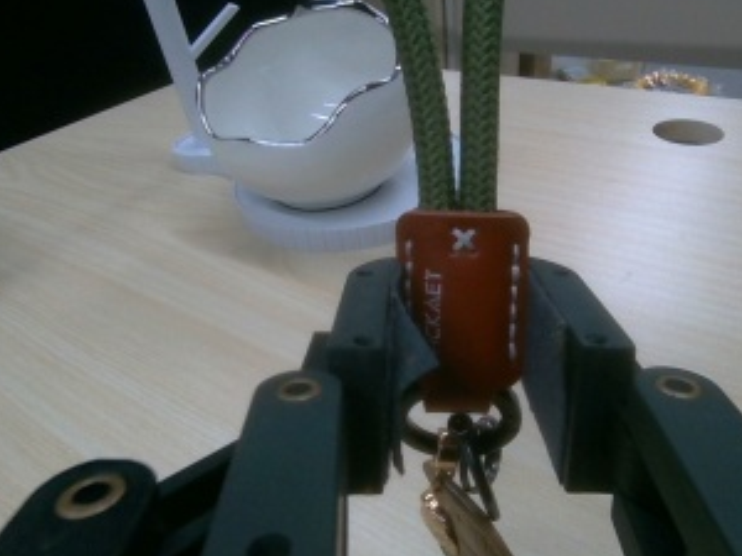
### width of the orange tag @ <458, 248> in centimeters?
Approx. 1.9 cm

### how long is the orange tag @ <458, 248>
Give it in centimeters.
Approx. 3.3 cm

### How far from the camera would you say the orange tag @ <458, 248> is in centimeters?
Approx. 8.6 cm

